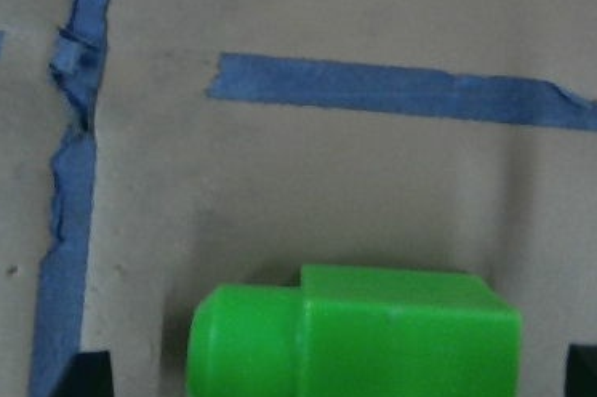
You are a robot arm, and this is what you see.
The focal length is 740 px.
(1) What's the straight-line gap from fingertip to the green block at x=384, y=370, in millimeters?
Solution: 35
